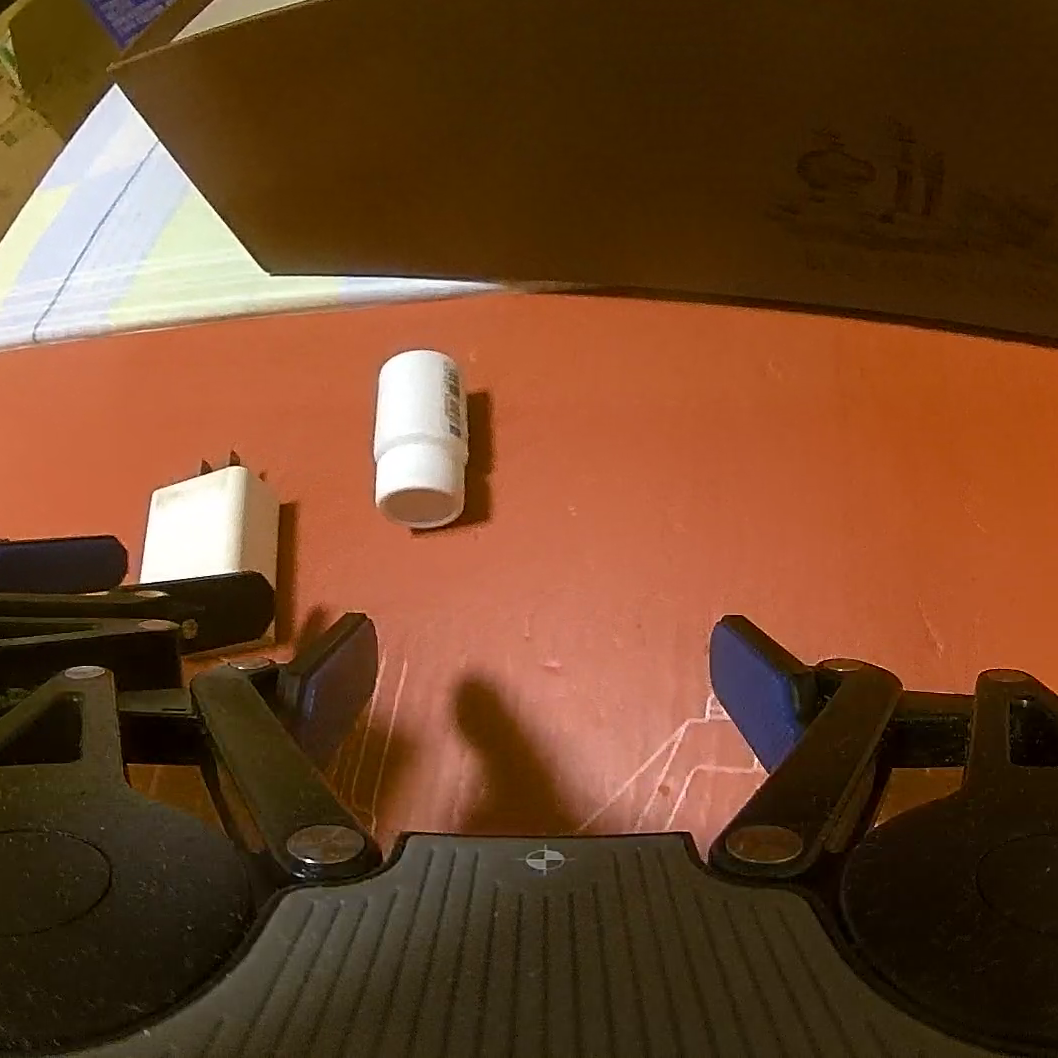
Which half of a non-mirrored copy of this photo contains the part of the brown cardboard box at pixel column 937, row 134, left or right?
Right.
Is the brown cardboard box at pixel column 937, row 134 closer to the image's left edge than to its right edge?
No.
